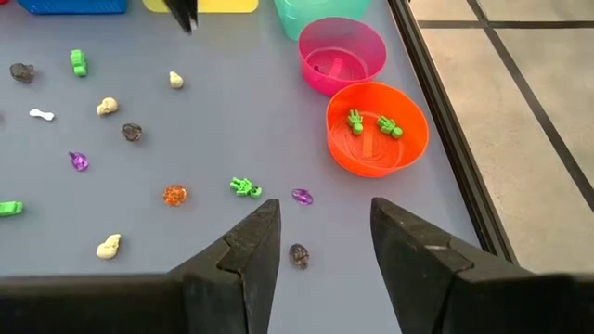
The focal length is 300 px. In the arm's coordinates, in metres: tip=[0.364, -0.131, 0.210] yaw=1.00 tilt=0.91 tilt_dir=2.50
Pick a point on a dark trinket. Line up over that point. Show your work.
Dark trinket: at (298, 251)
Where the gripper would land: (286, 297)
Error right in the image ≈ 0.010 m
Error up in the image ≈ 0.041 m
Image right, in the arm's axes = (cos(yaw), sin(yaw)) = (cos(1.00), sin(1.00)) = (0.540, 0.841)
Image up, in the arm's axes = (-sin(yaw), cos(yaw)) = (-0.841, 0.540)
Move = error right × image right + error up × image up = 0.010 × (0.540, 0.841) + 0.041 × (-0.841, 0.540) = (-0.029, 0.031) m
Target = tip + move = (0.364, -0.131) + (-0.029, 0.031) = (0.335, -0.100) m
Distance to move = √((-0.029)² + 0.031²) = 0.042 m
Lined up before moving (within 0.02 m)? 0.042 ≥ 0.02, so no
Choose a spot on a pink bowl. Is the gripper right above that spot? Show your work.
Pink bowl: at (341, 44)
Where the gripper would land: (286, 297)
Error right in the image ≈ 0.070 m
Error up in the image ≈ 0.337 m
Image right, in the arm's axes = (cos(yaw), sin(yaw)) = (cos(1.00), sin(1.00)) = (0.540, 0.841)
Image up, in the arm's axes = (-sin(yaw), cos(yaw)) = (-0.841, 0.540)
Move = error right × image right + error up × image up = 0.070 × (0.540, 0.841) + 0.337 × (-0.841, 0.540) = (-0.246, 0.241) m
Target = tip + move = (0.364, -0.131) + (-0.246, 0.241) = (0.118, 0.110) m
Distance to move = √((-0.246)² + 0.241²) = 0.344 m
Lined up (within 0.02 m)? 0.344 ≥ 0.02, so no
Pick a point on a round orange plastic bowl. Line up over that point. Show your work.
Round orange plastic bowl: at (369, 153)
Where the gripper would land: (286, 297)
Error right in the image ≈ 0.098 m
Error up in the image ≈ 0.163 m
Image right, in the arm's axes = (cos(yaw), sin(yaw)) = (cos(1.00), sin(1.00)) = (0.540, 0.841)
Image up, in the arm's axes = (-sin(yaw), cos(yaw)) = (-0.841, 0.540)
Move = error right × image right + error up × image up = 0.098 × (0.540, 0.841) + 0.163 × (-0.841, 0.540) = (-0.084, 0.170) m
Target = tip + move = (0.364, -0.131) + (-0.084, 0.170) = (0.280, 0.039) m
Distance to move = √((-0.084)² + 0.170²) = 0.190 m
Lined up before moving (within 0.02 m)? 0.190 ≥ 0.02, so no
